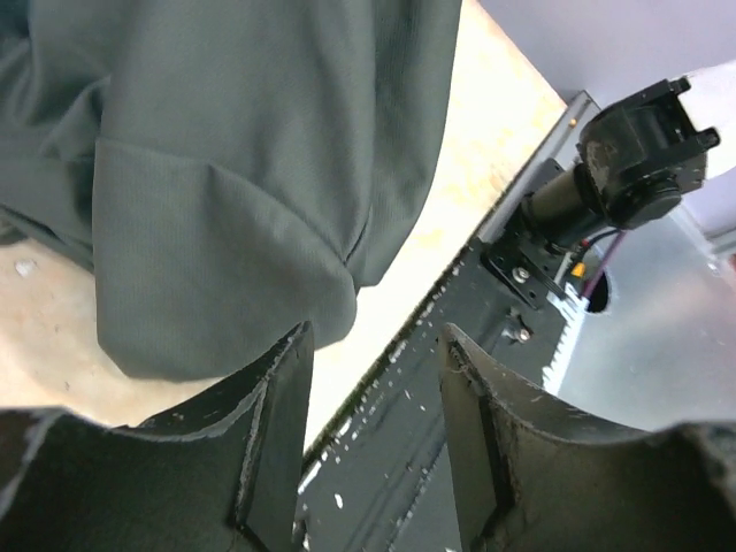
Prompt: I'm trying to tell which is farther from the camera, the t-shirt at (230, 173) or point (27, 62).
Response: point (27, 62)

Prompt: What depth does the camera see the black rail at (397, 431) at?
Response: approximately 27.8 cm

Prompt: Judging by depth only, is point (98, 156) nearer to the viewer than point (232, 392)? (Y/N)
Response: N

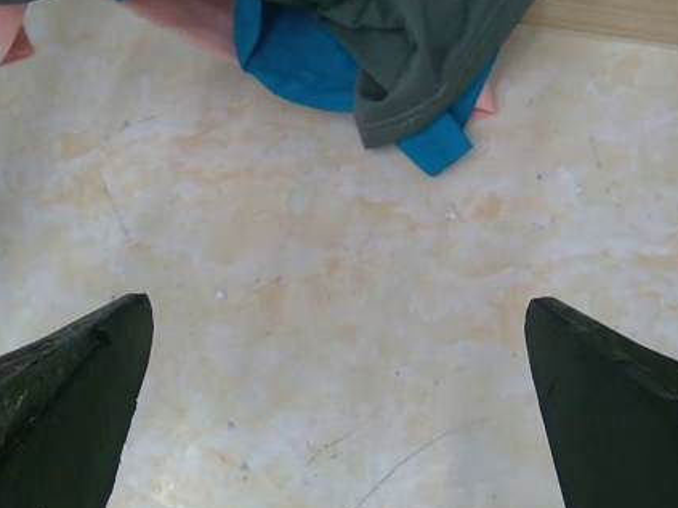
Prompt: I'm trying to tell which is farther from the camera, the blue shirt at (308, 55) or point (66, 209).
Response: point (66, 209)

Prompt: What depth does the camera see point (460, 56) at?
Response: approximately 39.7 cm

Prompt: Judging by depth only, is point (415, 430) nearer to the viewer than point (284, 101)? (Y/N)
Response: Y

